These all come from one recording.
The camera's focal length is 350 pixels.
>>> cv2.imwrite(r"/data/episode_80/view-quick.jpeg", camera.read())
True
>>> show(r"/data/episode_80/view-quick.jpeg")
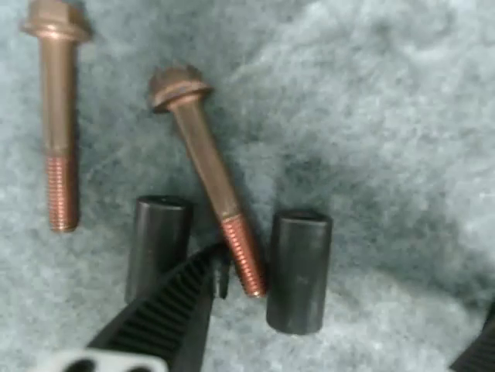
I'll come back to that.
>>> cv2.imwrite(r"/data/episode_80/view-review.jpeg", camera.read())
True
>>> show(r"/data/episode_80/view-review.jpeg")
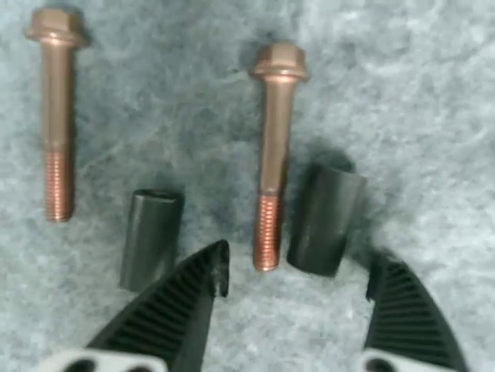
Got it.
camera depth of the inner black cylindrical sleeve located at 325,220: 110 mm
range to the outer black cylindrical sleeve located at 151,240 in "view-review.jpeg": 118 mm
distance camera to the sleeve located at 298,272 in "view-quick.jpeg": 103 mm
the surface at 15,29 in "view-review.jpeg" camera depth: 129 mm
